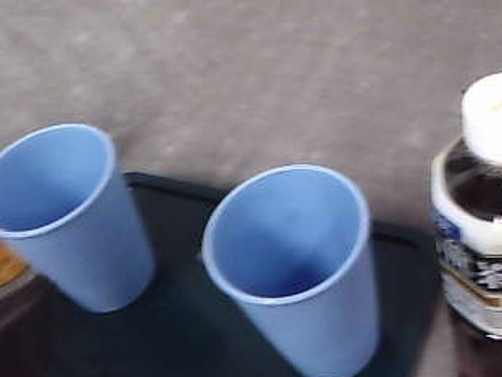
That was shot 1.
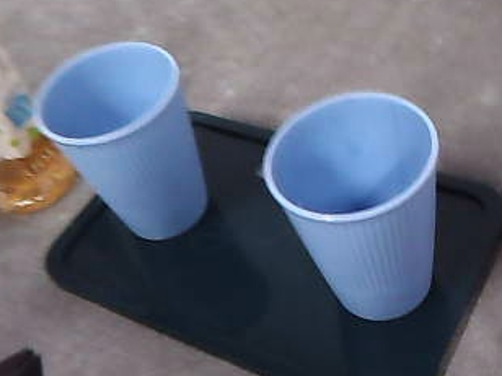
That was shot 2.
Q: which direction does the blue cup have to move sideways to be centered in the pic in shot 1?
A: Right.
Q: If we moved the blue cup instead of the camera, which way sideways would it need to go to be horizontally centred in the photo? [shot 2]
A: Right.
